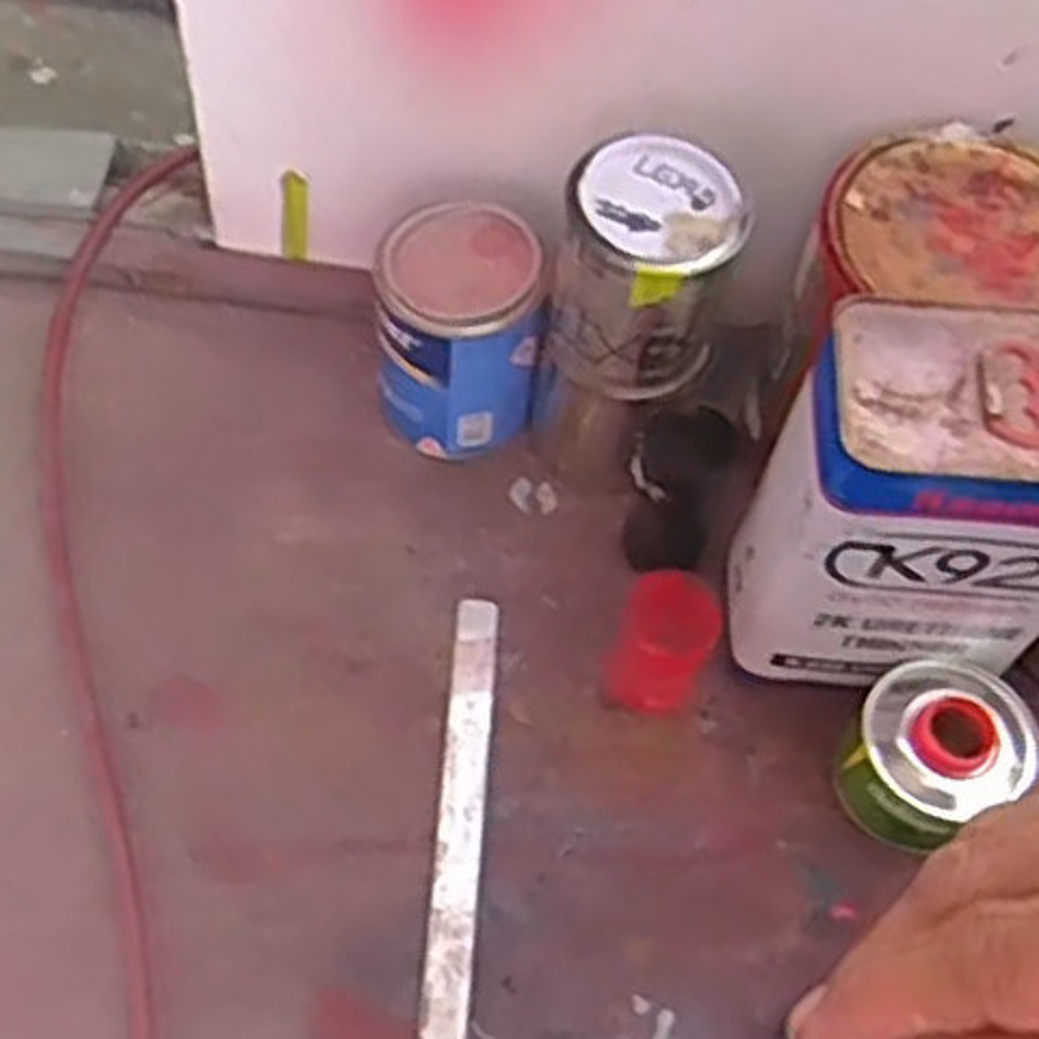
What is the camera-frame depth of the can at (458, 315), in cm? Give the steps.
Edges: (460, 200), (460, 461)
Physical size parallel to the image plane ≈ 17.0 cm
Apparent size = 461 - 200 = 261 px
Focal length ≈ 1310 px
Distance from the camera = focal length · physical size / apparent size = 1310 · 17.0 / 261 = 85.3 cm
